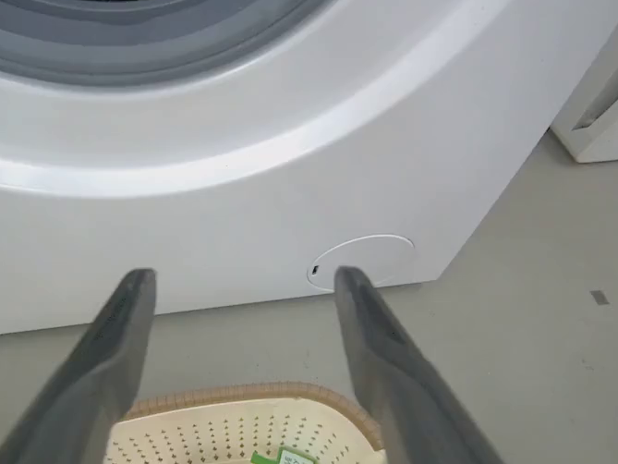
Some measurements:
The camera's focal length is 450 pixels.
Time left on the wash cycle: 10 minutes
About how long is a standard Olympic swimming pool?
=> An Olympic swimming pool is 50 meters long.
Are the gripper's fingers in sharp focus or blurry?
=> Blurry
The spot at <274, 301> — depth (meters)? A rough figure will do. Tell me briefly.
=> Roughly 0.55m.
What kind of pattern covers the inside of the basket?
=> It is covered in rows of small holes.
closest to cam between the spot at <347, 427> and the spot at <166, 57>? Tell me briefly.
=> The spot at <166, 57>, I think.
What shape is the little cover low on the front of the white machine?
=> Round, like an oval
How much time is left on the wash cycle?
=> There are 10 minutes left on the wash cycle.
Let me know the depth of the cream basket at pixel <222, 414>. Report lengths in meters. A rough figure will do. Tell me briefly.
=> Roughly 0.34m.
